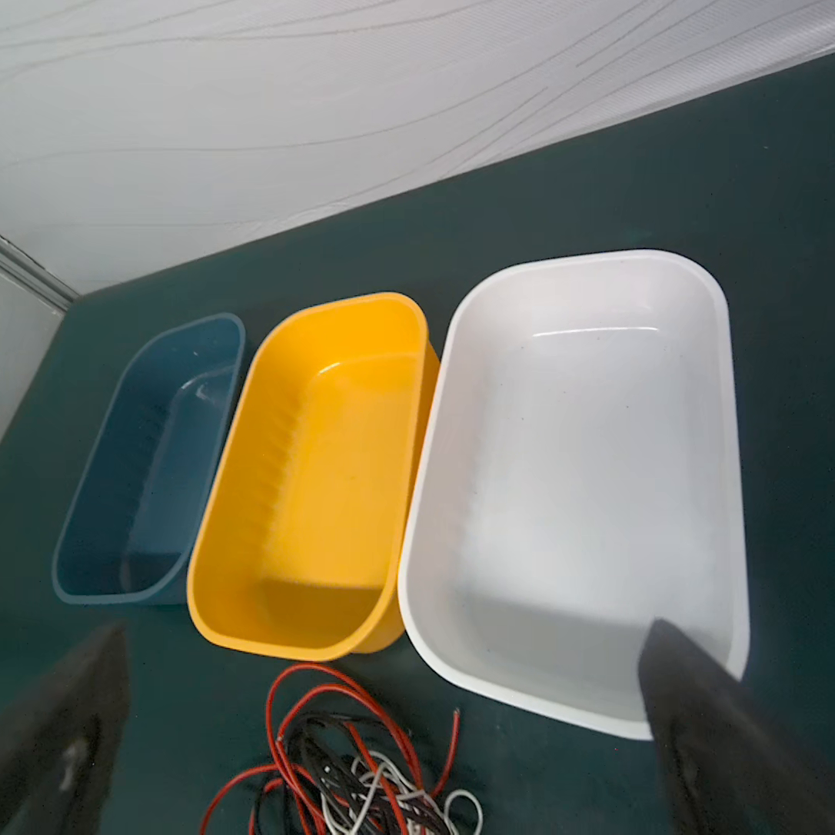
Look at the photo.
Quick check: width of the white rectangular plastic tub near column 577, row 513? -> Around 166 millimeters
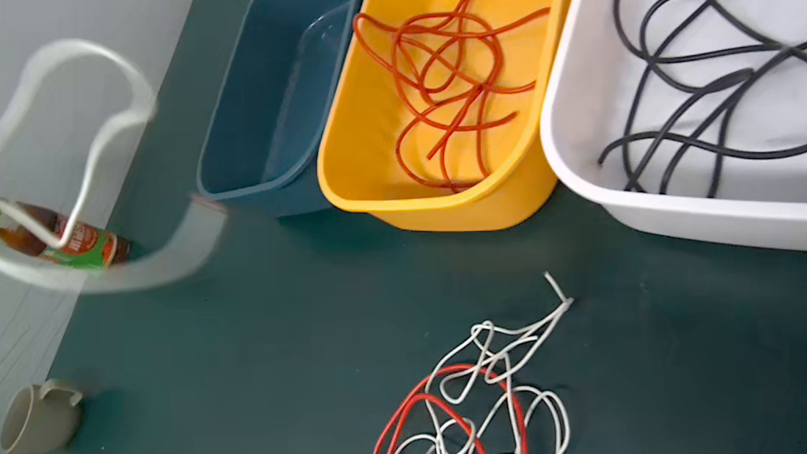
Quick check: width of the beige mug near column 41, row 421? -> Around 76 millimeters
